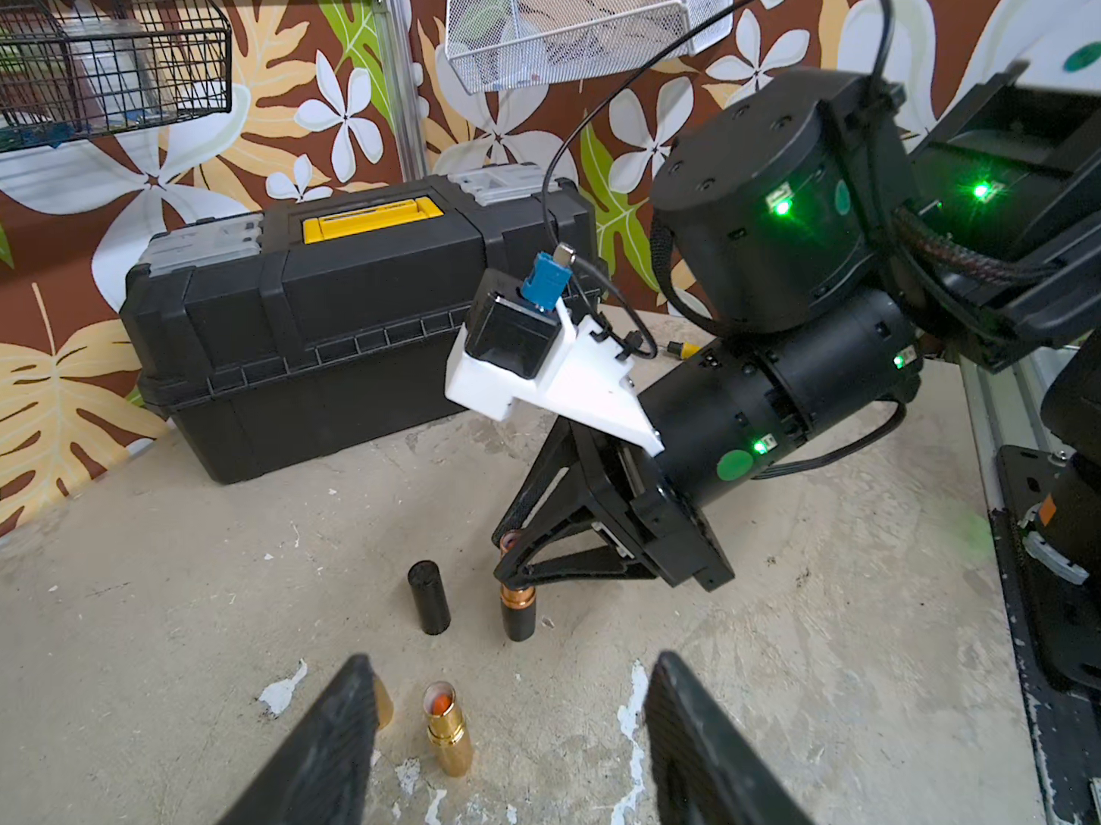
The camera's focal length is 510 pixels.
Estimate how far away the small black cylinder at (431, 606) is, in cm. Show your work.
True span ≈ 5.0 cm
Edge pixels: (420, 560), (438, 633)
Apparent span = sqrt((438 - 420)^2 + (633 - 560)^2) = 75 px
Depth = focal length * true span / apparent span = 510 * 5.0 / 75 = 34.0 cm
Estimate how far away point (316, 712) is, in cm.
7.7
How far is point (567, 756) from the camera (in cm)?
27.6
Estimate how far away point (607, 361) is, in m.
0.215
